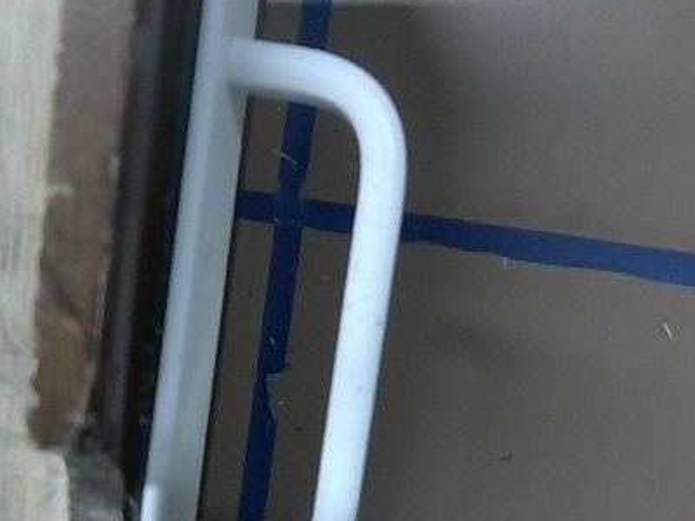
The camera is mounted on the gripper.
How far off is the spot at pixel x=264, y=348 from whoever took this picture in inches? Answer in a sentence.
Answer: In camera coordinates, the spot at pixel x=264, y=348 has a depth of 10.7 inches.
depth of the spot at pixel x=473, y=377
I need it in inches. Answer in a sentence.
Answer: In camera coordinates, the spot at pixel x=473, y=377 has a depth of 10.1 inches.
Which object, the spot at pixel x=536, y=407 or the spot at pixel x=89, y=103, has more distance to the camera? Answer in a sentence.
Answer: Between the spot at pixel x=89, y=103 and the spot at pixel x=536, y=407, the one that lies farther from the camera is the spot at pixel x=536, y=407.
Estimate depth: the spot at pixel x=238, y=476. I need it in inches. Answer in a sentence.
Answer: Looking through the camera, the spot at pixel x=238, y=476 is about 10.8 inches away.
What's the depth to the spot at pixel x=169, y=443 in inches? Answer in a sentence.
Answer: The camera's distance to the spot at pixel x=169, y=443 comes out to 4.8 inches.
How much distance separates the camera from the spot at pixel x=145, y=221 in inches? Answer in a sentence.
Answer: The depth of the spot at pixel x=145, y=221 is 4.4 inches.
